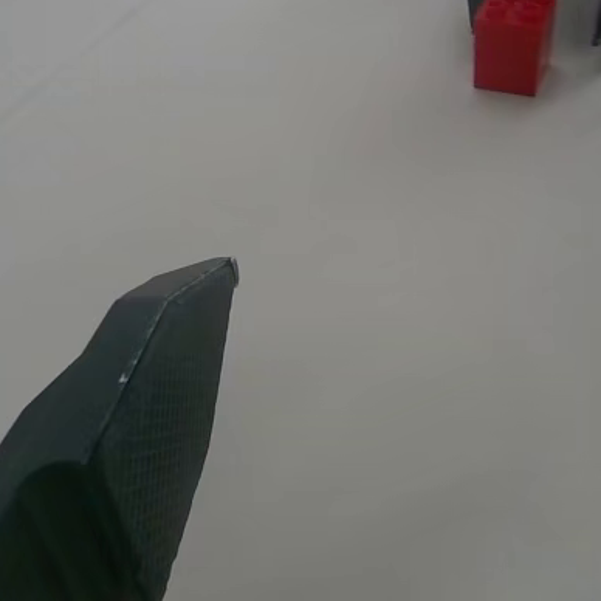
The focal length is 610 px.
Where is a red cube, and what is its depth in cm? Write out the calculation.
Position in the image: (513, 20)
Opposite edges: (475, 34), (550, 43)
Size in the image = √((550 − 475)² + (43 − 34)²) = 76 px
True size ≈ 3.5 cm
Distance from the camera = focal length × true size ÷ size in the image = 610 × 3.5 ÷ 76 = 28.1 cm
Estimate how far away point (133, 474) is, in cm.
6.2
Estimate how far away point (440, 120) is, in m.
0.288
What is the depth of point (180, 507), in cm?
7.2
